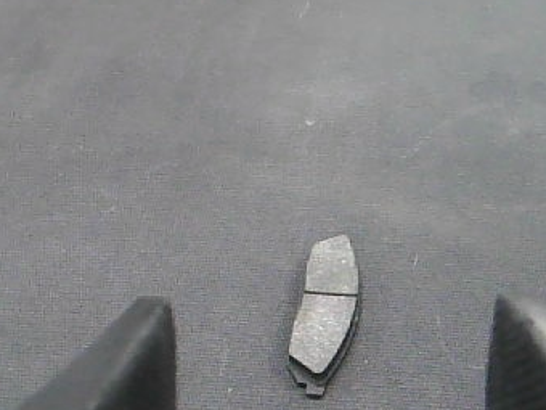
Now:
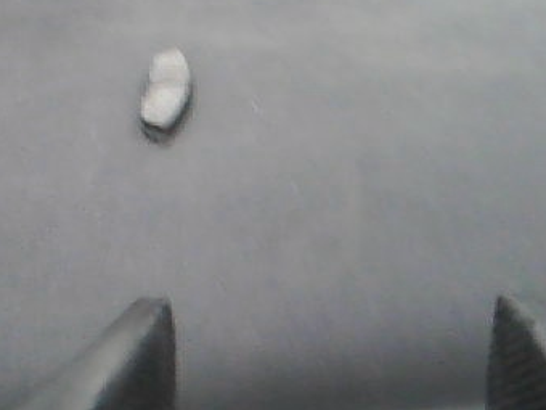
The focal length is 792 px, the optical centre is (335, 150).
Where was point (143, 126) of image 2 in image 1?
[291, 364]
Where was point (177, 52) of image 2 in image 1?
[345, 241]
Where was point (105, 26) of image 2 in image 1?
[253, 172]
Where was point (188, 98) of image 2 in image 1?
[354, 320]
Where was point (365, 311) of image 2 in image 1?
out of view
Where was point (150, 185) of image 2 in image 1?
out of view
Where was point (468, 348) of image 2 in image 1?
out of view
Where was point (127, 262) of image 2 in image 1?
out of view
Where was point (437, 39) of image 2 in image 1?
out of view
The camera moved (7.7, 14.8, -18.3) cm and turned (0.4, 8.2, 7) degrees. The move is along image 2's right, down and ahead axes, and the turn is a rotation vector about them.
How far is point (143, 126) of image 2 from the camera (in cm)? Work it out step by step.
Match in image 1: (291, 364)
Lens distortion: small
Without the rotation = (291, 364) rotated by (-0.4, -8.2, -7) degrees = (203, 384)
Shift in y = 384 − 126 = 258 px
Pixels from centre = 384 − 150 = 234 px
Depth = (focal length × move down − pixels from centre × move ahead) / shift = (792 × 14.8 − 234 × (-18.3)) / 258 = (11721.6 − (-4282.2)) / 258 = 16003.8 / 258 = 62.0 cm
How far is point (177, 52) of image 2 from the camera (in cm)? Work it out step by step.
Match in image 1: (345, 241)
Lens distortion: small
Without the rotation = (345, 241) rotated by (-0.4, -8.2, -7) degrees = (243, 252)
Shift in y = 252 − 52 = 200 px
Pixels from centre = 252 − 150 = 102 px
Depth = (focal length × move down − pixels from centre × move ahead) / shift = (792 × 14.8 − 102 × (-18.3)) / 200 = (11721.6 − (-1866.6)) / 200 = 13588.2 / 200 = 67.9 cm
